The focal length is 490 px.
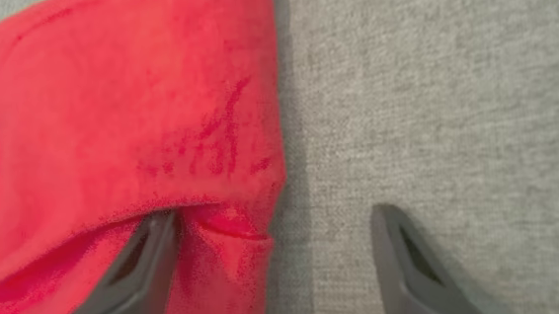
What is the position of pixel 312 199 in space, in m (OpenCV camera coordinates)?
(0.007, 0.010, 0.109)

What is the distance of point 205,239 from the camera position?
0.10 metres

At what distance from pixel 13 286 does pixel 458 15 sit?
12.8cm

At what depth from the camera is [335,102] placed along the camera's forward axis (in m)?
0.11

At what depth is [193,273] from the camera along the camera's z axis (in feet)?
0.34

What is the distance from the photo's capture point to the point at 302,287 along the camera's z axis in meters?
0.11

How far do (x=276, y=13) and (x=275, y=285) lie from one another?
0.07 m

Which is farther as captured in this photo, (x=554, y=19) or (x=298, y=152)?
(x=298, y=152)

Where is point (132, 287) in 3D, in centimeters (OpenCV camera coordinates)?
(-2.5, 2.3, 8.2)

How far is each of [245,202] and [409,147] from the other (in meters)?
0.04

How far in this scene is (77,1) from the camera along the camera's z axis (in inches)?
4.93

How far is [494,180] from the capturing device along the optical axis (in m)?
0.09

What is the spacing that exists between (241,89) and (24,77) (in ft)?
0.21

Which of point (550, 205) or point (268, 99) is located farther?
point (268, 99)

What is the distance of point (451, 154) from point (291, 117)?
3.8 centimetres

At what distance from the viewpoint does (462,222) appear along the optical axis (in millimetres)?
90

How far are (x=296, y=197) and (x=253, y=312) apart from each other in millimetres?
27

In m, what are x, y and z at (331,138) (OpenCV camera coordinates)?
(0.011, -0.004, 0.108)

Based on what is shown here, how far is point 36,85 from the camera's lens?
0.416ft

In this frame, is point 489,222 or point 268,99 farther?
point 268,99

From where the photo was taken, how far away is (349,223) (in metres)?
0.10
